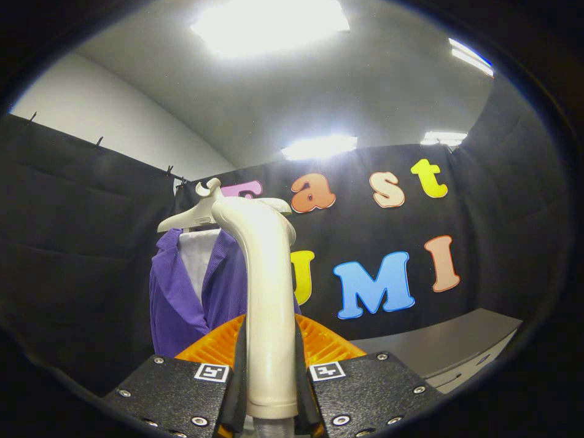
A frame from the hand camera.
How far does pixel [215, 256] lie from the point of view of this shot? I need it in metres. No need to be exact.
0.36
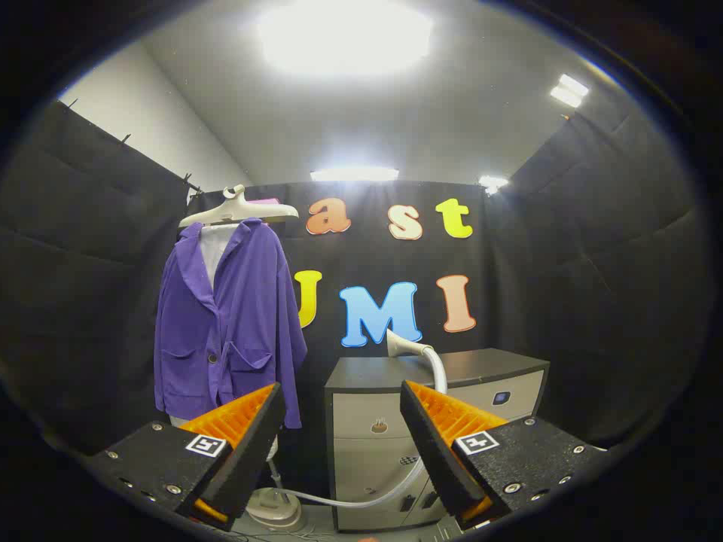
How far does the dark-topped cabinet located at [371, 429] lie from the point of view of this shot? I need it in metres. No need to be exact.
0.41
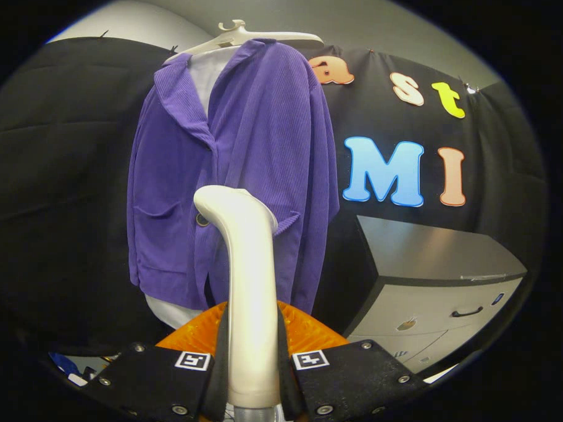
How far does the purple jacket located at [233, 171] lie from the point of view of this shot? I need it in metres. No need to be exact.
0.25
